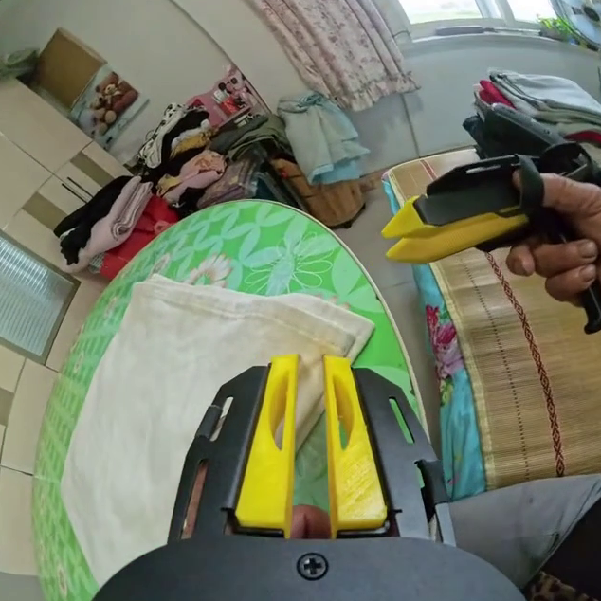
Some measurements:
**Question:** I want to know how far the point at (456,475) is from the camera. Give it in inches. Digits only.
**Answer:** 16.8

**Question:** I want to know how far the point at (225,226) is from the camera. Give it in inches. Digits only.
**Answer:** 21.9

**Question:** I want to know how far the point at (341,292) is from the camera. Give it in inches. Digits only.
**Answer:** 11.6

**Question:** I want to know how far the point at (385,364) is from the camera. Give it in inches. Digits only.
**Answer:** 8.7

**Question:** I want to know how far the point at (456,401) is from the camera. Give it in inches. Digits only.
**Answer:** 19.7

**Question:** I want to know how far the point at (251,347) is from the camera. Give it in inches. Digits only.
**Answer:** 11.0

